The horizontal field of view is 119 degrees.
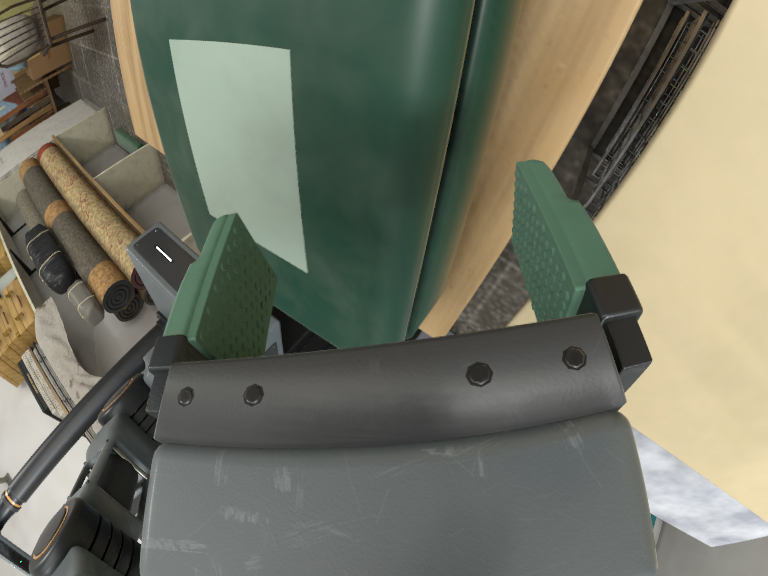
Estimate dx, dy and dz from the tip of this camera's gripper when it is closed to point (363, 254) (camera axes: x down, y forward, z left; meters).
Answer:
(0.003, 0.088, 0.011)

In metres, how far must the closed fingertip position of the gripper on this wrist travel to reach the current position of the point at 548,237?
0.06

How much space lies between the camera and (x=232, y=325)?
0.360 feet

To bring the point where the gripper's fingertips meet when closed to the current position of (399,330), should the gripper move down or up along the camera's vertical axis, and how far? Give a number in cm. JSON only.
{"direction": "down", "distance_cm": 5.4}

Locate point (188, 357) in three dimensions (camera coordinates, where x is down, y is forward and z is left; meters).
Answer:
(0.019, 0.089, 0.053)

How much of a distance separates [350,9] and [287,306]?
26.0cm

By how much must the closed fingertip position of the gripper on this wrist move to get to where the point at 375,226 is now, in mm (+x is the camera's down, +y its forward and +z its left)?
(-10, 66, 3)

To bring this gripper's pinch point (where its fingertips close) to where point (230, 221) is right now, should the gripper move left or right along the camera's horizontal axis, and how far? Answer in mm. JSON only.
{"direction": "left", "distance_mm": 52}

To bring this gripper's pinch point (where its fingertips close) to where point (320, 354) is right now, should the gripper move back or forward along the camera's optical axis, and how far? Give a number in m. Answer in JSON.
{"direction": "back", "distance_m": 0.058}

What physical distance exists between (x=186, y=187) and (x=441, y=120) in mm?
257

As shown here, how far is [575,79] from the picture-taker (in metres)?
0.18

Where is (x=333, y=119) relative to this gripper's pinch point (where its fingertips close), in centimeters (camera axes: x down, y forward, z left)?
(-5.7, 3.2, 2.3)

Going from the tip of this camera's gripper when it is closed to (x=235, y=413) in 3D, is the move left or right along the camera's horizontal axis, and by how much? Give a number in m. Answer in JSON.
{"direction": "left", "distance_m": 0.028}

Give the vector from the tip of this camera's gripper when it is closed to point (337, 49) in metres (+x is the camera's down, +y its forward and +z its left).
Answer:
(-0.079, 0.004, 0.019)

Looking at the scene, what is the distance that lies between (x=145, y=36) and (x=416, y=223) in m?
0.25

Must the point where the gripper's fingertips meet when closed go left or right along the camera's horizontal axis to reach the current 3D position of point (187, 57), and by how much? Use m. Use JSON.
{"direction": "left", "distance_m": 0.126}

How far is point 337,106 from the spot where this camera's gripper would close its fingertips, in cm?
6.9

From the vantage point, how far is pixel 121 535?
0.707ft

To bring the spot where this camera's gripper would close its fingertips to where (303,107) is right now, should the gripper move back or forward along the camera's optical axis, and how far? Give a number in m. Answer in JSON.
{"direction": "forward", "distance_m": 0.037}

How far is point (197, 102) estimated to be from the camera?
0.21m
